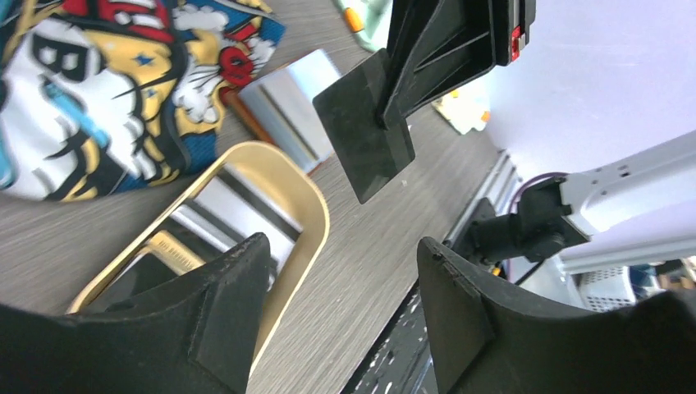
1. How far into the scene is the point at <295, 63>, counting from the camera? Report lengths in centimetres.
Looks like 37.1 cm.
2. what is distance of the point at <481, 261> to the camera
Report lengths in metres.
I'd say 0.510 m.
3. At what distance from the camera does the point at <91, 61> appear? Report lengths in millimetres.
Close to 217 mm.
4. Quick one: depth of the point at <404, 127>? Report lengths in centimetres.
Somewhere near 22.8 cm.
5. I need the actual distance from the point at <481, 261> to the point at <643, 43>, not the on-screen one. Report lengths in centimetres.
I'd say 44.5 cm.
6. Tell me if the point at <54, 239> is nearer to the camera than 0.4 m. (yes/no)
yes
